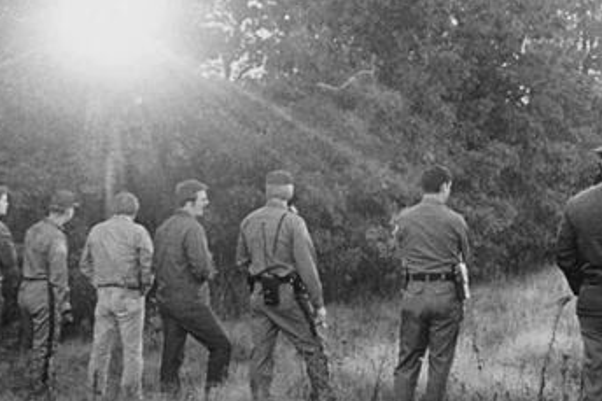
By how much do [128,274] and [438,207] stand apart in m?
3.17

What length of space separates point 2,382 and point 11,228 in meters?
4.45

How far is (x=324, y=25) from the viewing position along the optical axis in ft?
58.3

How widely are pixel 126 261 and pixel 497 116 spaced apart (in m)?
14.4

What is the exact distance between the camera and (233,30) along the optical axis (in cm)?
1760

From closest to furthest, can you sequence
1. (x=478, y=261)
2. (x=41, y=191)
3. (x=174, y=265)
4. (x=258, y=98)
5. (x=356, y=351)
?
(x=174, y=265), (x=356, y=351), (x=41, y=191), (x=258, y=98), (x=478, y=261)

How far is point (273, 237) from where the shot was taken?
26.3 feet

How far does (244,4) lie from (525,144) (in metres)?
8.27

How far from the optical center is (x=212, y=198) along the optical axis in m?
16.7

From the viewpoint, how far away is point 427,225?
742 centimetres

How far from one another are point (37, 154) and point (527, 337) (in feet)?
26.2

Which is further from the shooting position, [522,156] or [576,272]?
[522,156]

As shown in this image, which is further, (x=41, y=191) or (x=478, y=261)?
(x=478, y=261)

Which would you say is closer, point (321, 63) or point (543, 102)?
point (321, 63)

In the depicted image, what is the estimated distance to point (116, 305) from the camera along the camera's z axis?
28.7ft

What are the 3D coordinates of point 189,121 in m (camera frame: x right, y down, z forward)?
(-2.02, -1.47, 15.96)

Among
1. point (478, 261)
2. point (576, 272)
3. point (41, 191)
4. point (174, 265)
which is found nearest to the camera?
point (576, 272)

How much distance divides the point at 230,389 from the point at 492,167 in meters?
12.8

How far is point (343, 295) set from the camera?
18.2 metres

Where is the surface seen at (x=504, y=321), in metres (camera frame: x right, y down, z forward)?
(2.91, 1.70, 12.24)

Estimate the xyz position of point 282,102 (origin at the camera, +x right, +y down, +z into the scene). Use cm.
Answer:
(-34, -194, 1687)

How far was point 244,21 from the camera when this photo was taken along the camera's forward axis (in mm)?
17783

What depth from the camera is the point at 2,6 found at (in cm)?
1417
